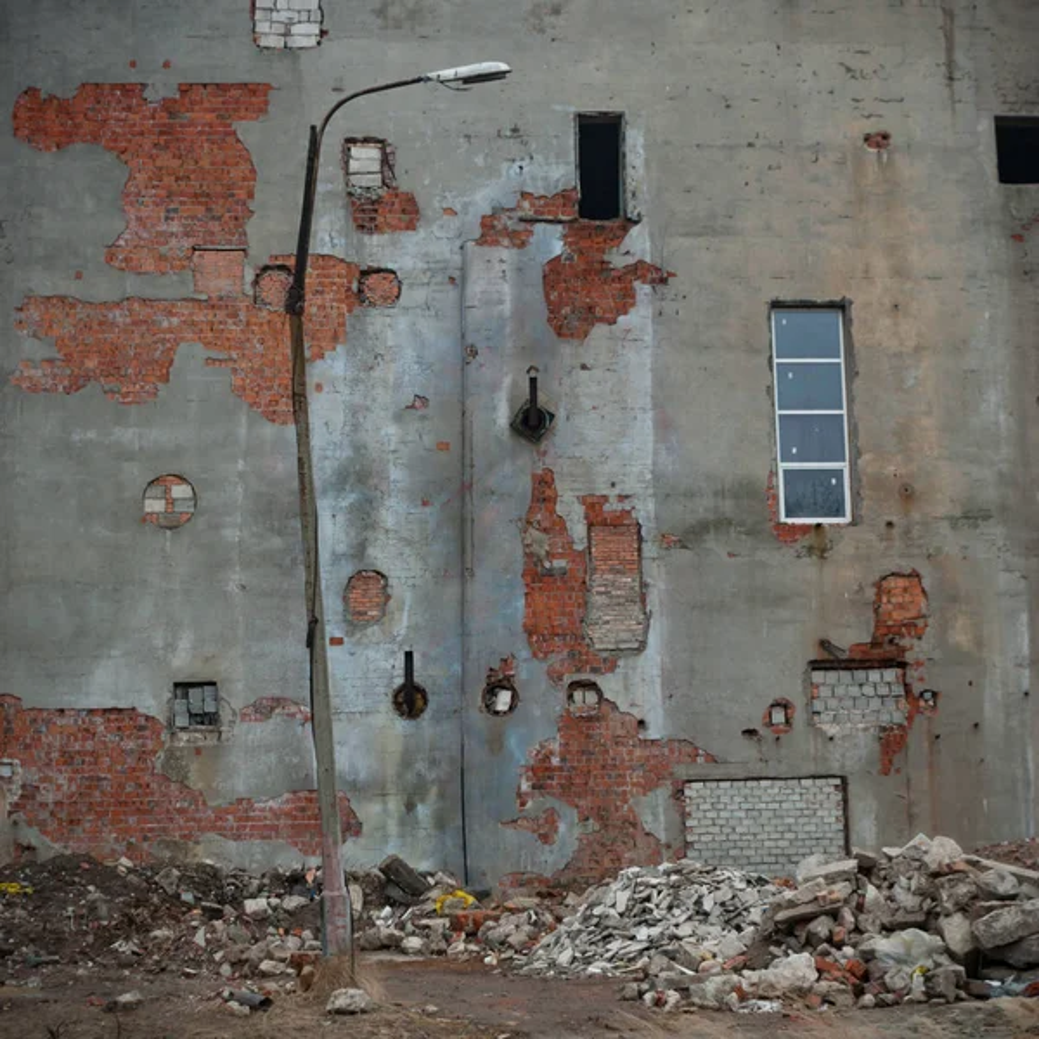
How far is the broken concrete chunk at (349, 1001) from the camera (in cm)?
1190.6
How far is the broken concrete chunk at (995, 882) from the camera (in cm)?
1266.4
